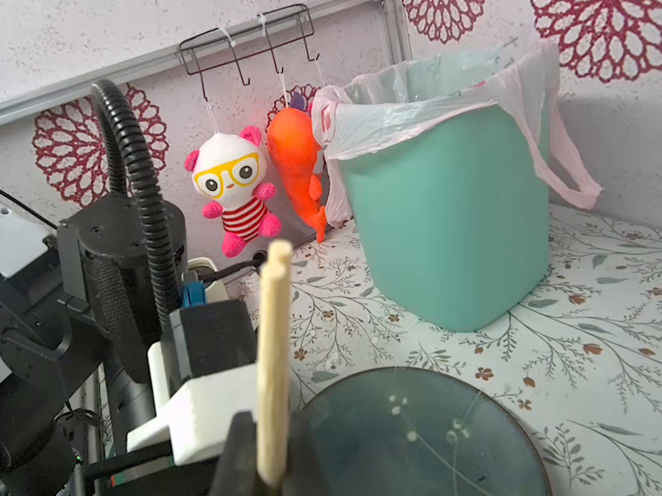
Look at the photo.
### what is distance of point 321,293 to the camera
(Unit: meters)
0.656 meters

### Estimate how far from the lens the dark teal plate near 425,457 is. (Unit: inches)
16.0 inches

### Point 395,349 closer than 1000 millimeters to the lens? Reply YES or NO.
YES

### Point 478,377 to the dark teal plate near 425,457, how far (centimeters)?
10.7 centimeters

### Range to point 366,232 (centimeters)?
55.2 centimeters

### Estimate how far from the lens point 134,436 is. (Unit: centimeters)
18.5 centimeters

